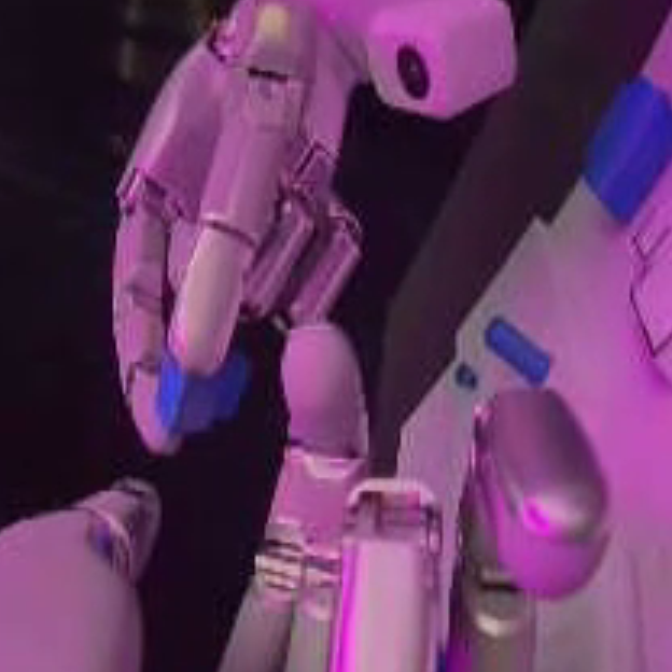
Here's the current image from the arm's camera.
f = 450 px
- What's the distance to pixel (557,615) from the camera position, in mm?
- 164 mm
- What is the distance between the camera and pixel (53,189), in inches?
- 42.9 in
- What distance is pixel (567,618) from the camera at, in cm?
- 15.9 cm
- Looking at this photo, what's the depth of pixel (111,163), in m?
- 1.260 m
